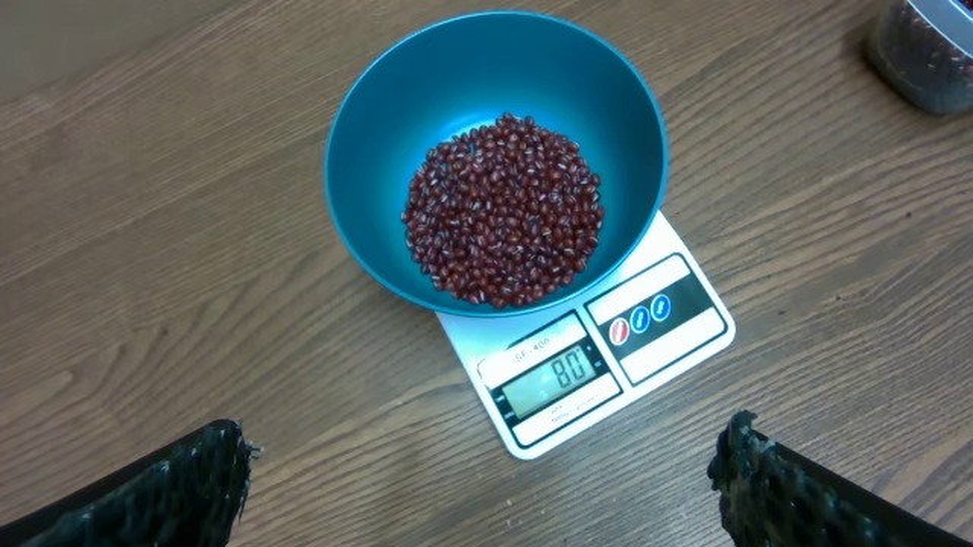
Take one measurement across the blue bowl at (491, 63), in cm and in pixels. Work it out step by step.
Physical size ≈ 16.4 cm
Edge pixels: (326, 164), (666, 164)
Size in pixels = 666 − 326 = 340 px
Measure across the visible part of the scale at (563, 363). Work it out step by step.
Physical size ≈ 15.1 cm
Edge pixels: (476, 391), (701, 272)
Size in pixels = √((701 − 476)² + (391 − 272)²) = 255 px
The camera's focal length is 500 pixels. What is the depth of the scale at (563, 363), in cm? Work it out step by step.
Distance from the camera = focal length × physical size / size in pixels = 500 × 15.1 / 255 = 29.6 cm
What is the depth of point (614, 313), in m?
0.292
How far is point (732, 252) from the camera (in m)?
0.318
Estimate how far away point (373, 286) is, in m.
0.333
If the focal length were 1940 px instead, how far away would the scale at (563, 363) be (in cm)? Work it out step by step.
Distance from the camera = focal length × physical size / size in pixels = 1940 × 15.1 / 255 = 114.9 cm
